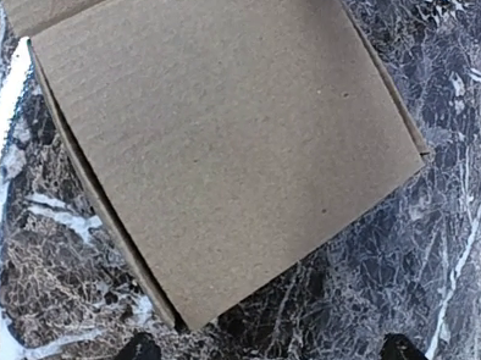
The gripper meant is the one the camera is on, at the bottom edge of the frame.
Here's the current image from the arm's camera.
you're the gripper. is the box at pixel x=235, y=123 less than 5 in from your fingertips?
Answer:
Yes.
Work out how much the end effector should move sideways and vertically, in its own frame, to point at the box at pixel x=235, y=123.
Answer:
Left by 0.4 in / up by 1.5 in.
